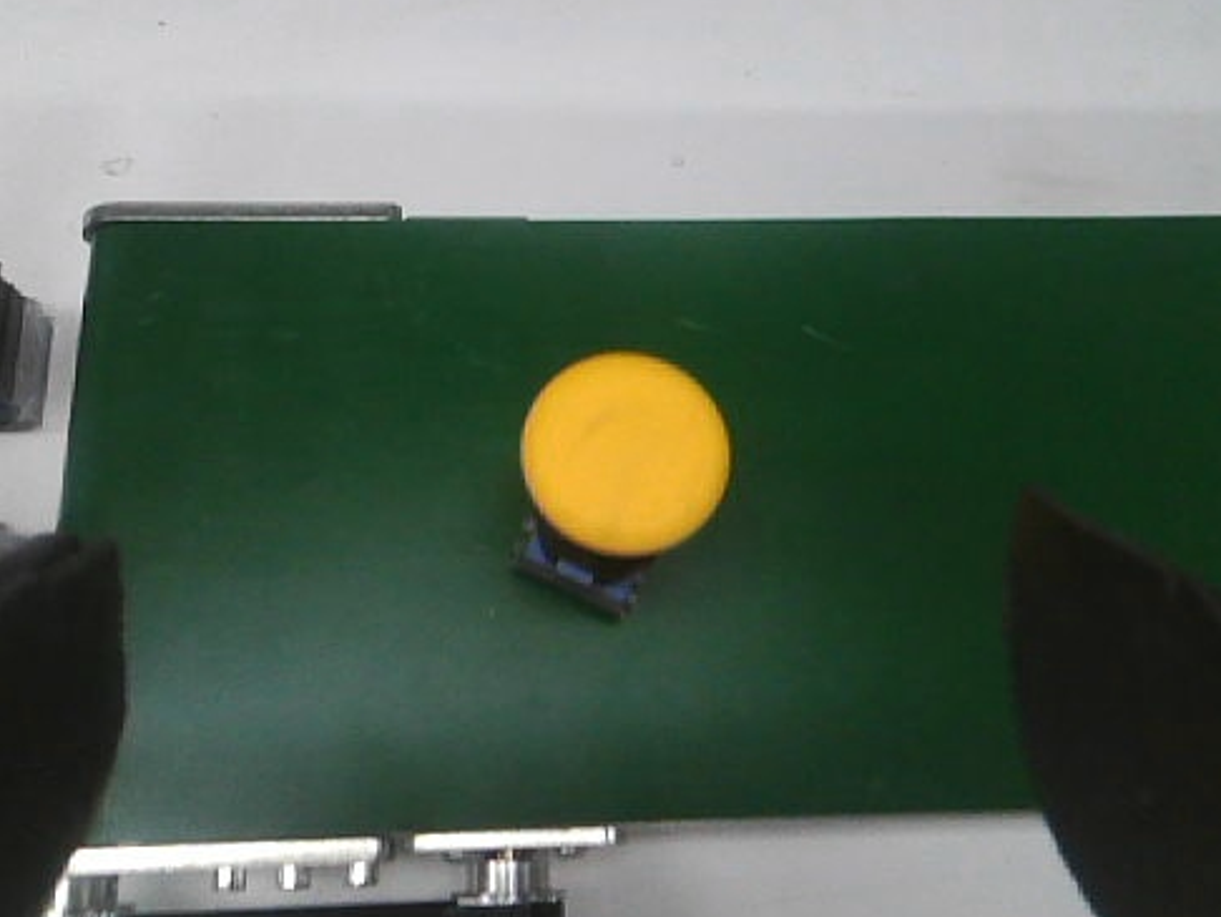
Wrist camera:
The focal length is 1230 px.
1. How wide is the yellow button located at (624,438) from the gripper's point of view? [mm] No need to be exact. Format: JSON
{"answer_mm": 40}
2. At what distance from the camera does the yellow button located at (624,438) appear? [mm] No need to be exact. Format: JSON
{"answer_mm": 237}
